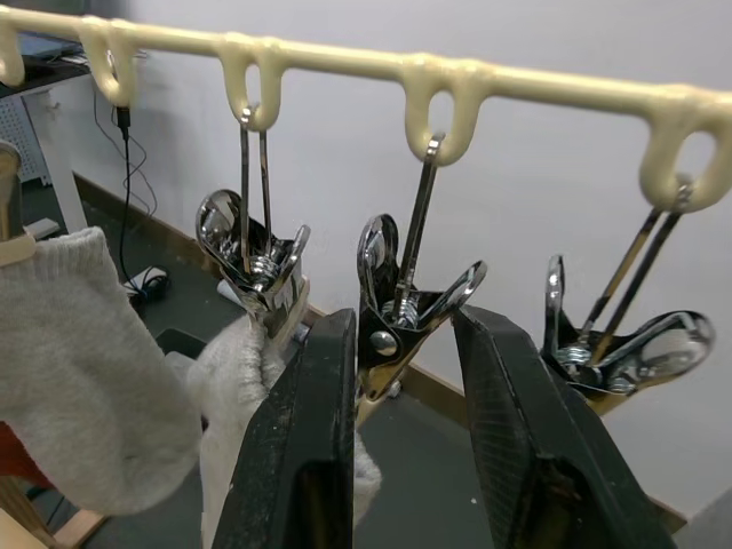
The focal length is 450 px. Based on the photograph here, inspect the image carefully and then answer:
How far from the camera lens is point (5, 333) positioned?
16.9cm

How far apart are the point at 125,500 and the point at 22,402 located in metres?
0.082

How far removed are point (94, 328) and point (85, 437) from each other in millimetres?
54

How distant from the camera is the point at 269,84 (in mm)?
125

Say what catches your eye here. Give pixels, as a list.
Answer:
- clip hanger (343, 57)

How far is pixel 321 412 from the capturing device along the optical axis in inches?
2.68

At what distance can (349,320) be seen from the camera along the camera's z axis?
93 mm

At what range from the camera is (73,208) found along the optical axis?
109.3 cm

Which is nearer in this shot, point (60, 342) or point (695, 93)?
point (695, 93)

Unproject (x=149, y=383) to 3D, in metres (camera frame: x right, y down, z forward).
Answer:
(-0.110, 0.057, 0.225)

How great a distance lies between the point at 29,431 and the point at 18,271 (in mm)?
75

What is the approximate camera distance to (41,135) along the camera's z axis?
3.083ft

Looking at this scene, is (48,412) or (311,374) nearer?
(311,374)

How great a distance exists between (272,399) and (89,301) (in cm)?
15.7

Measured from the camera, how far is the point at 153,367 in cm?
22.4

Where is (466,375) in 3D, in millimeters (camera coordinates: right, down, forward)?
(21, 22, 93)

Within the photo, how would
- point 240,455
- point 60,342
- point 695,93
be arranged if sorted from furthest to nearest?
point 60,342 → point 695,93 → point 240,455

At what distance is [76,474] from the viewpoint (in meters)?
0.206
